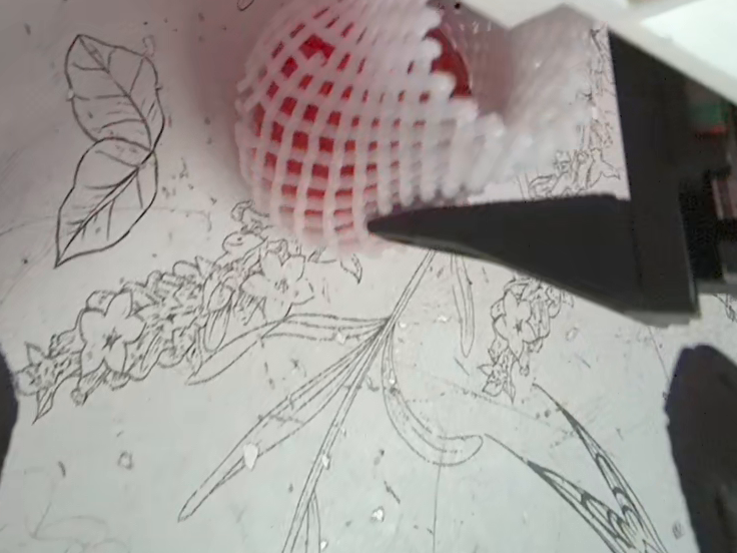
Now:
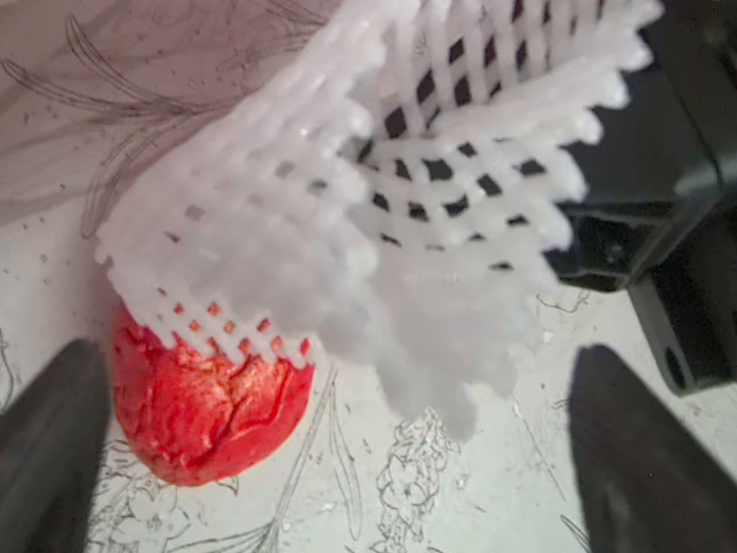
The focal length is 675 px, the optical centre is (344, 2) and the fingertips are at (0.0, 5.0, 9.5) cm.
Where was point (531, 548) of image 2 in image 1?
[630, 413]
